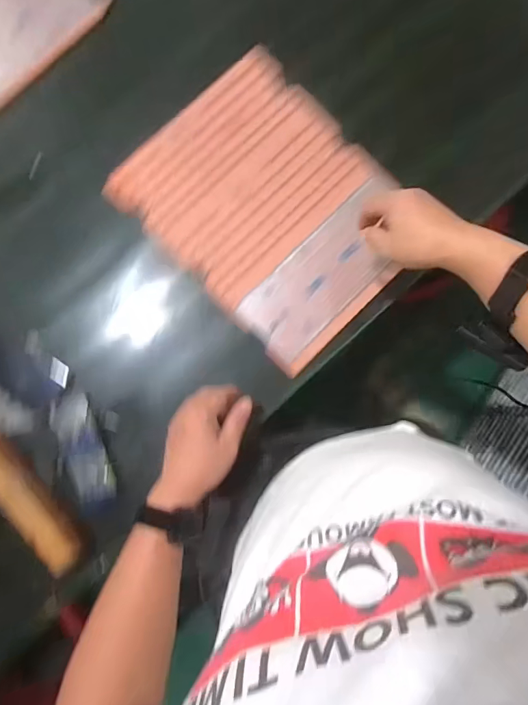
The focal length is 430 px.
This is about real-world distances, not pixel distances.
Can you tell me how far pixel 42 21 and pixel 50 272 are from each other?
1.170ft

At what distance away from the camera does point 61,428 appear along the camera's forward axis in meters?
0.571

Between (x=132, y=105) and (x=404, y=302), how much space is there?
0.839m

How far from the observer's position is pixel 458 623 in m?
0.215

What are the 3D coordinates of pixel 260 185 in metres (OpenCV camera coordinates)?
(-0.005, -0.236, 0.614)

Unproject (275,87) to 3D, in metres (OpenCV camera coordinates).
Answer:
(0.016, -0.376, 0.617)

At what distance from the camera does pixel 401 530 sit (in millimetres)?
294

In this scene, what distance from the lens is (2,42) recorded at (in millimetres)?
623

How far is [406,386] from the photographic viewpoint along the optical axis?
1.249 metres

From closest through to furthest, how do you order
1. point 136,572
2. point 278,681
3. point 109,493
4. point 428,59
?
point 278,681, point 136,572, point 109,493, point 428,59

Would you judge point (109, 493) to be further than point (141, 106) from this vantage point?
No

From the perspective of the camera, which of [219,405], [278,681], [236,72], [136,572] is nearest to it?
[278,681]

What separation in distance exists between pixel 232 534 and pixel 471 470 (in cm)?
26.3

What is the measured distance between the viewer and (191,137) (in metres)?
0.612

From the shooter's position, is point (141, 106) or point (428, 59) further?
point (428, 59)

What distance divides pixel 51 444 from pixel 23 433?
1.61 inches

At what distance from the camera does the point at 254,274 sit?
1.968ft

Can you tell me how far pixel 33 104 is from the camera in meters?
0.607

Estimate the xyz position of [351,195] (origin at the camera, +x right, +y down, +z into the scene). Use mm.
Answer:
(122, -219, 607)

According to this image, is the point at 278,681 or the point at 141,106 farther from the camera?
the point at 141,106

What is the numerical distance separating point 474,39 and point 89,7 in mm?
791

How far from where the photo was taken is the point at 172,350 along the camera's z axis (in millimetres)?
595

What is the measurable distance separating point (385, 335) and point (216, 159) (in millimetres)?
782
